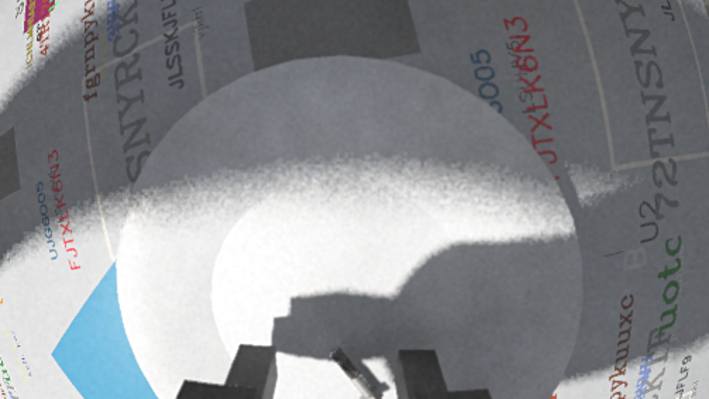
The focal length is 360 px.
Work out how the tool tip must move in its own frame to touch the plate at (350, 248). -> 0.5 cm right, 3.9 cm up and 1.5 cm forward.
In gripper-forward terms, how far away is the spot at (286, 353) from the tips? -> About 0.9 cm.
what in-plane offset gets the end effector aligned with the bolt in the wrist cam view -> 0.9 cm right and 0.9 cm down.
Estimate the sideways and vertical offset of the spot at (485, 37) from the gripper's line of sight. -> 5.4 cm right and 11.5 cm up.
Determine the axial distance between the fingertips and the spot at (485, 37). -> About 2.8 cm.
